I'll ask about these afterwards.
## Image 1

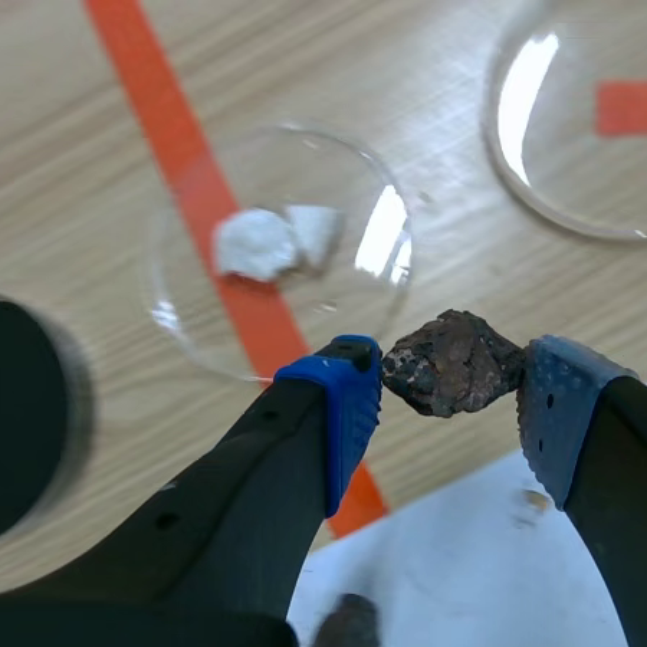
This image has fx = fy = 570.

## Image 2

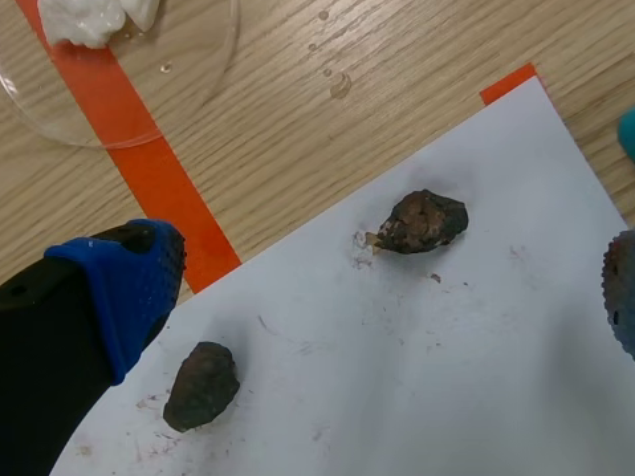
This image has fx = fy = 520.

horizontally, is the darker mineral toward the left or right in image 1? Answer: right
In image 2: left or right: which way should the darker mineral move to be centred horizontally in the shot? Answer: right
